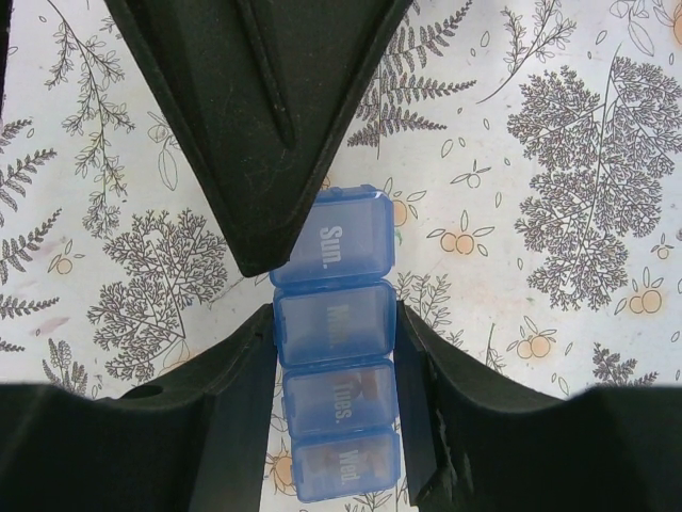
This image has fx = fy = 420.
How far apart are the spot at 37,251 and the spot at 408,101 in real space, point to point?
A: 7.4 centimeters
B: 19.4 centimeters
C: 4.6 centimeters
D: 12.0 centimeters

B

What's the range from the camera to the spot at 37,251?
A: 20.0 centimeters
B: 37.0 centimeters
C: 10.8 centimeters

A

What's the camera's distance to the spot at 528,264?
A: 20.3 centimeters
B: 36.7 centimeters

A

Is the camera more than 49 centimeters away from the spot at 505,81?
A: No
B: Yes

A

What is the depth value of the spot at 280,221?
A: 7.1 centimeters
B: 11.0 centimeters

B

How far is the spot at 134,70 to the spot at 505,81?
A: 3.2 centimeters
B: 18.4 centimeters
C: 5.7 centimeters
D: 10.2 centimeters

B

